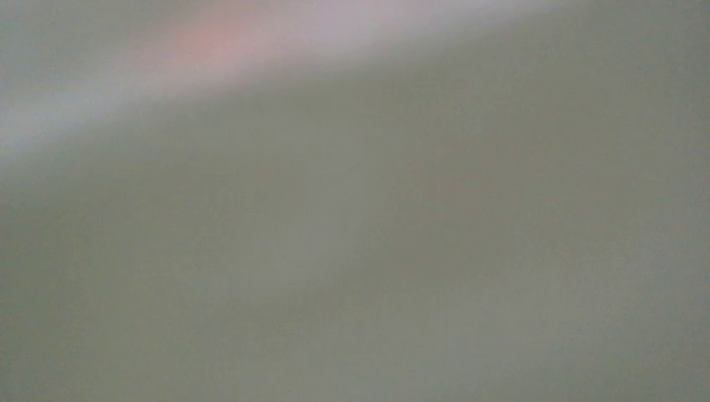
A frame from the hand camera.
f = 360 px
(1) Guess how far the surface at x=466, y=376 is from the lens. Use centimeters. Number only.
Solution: 2.4
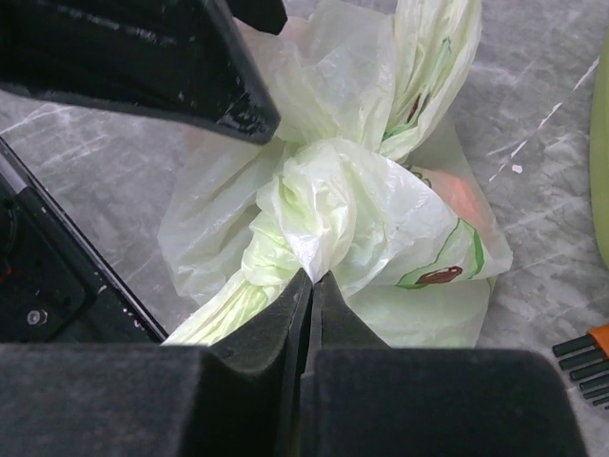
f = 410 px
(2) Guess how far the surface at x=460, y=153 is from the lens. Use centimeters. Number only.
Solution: 27.3
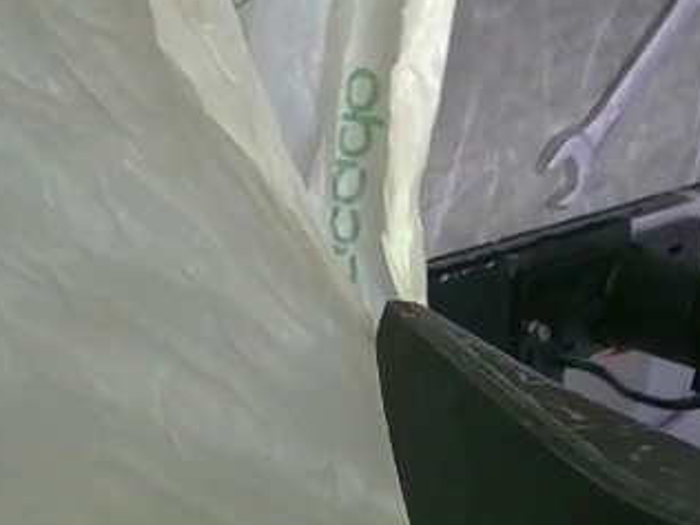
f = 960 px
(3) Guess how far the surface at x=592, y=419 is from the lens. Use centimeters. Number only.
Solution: 10.6
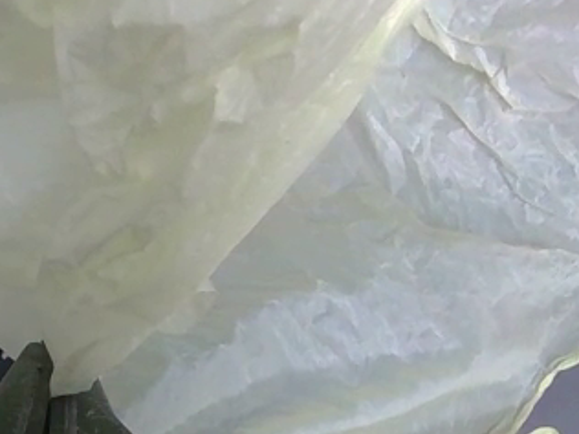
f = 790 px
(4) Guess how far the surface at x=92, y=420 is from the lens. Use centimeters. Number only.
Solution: 9.9
